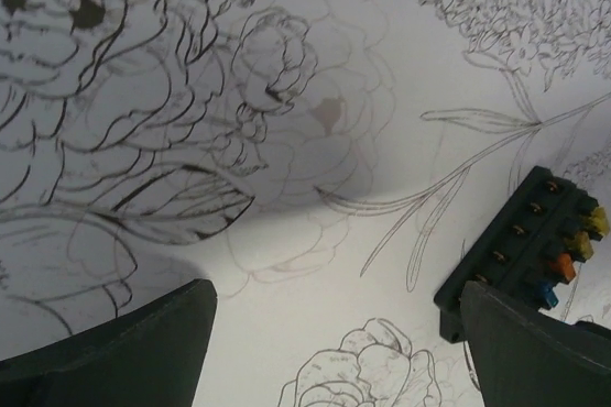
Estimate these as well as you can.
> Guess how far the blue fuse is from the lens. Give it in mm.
217
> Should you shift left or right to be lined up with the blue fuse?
right
